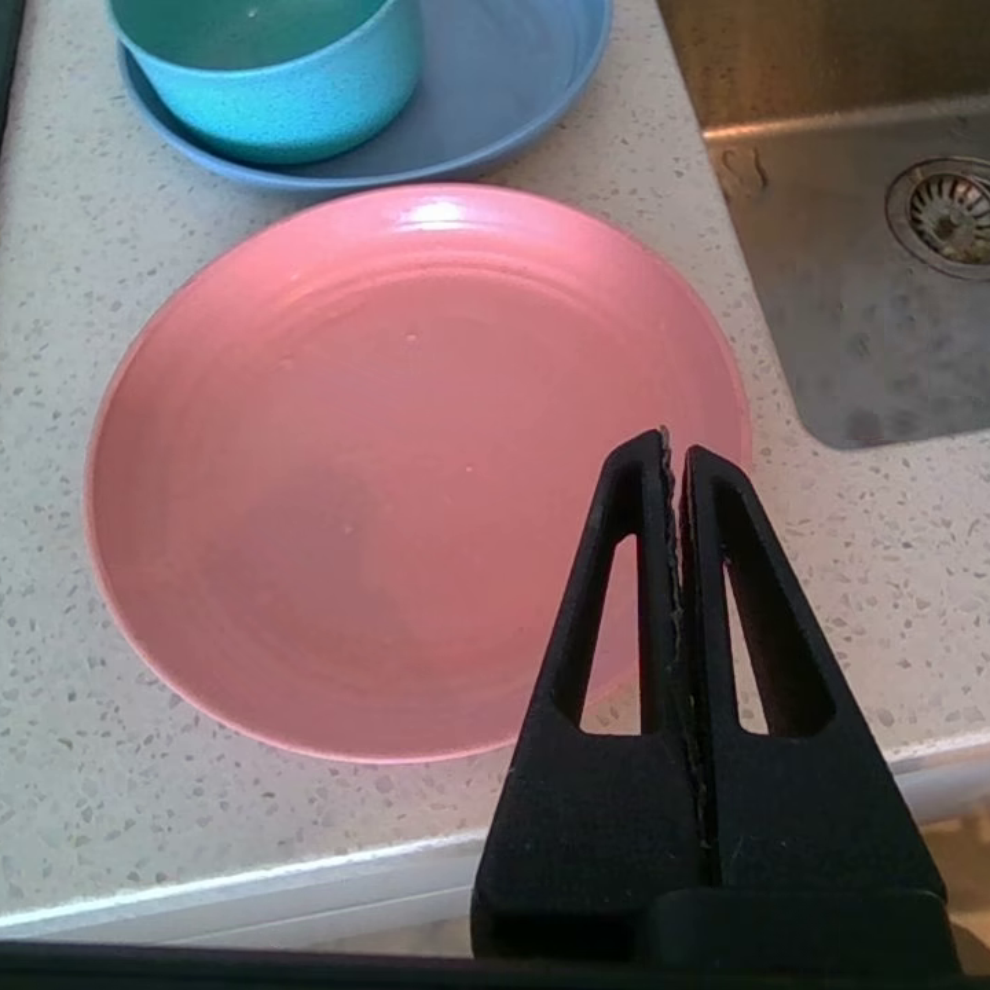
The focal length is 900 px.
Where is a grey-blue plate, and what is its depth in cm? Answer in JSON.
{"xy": [512, 50], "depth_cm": 39.5}
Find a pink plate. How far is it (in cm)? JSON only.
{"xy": [389, 380], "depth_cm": 31.4}
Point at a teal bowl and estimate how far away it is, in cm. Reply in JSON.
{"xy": [279, 73], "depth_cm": 31.2}
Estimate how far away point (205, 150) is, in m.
0.345
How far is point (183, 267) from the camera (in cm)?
34.1
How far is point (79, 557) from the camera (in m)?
0.290
